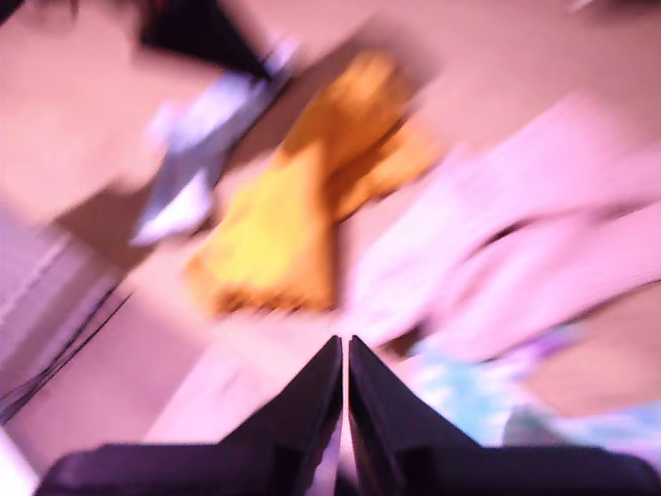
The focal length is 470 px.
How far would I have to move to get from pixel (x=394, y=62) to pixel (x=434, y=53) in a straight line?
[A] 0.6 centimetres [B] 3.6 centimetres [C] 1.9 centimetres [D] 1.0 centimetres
[B] 3.6 centimetres
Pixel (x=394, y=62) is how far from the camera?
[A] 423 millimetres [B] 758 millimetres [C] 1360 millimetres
[A] 423 millimetres
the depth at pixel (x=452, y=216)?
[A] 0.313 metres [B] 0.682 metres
[A] 0.313 metres
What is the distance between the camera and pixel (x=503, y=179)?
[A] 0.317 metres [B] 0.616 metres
[A] 0.317 metres
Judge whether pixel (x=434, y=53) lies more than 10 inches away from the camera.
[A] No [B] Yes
[B] Yes
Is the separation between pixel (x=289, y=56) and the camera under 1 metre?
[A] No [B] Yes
[B] Yes
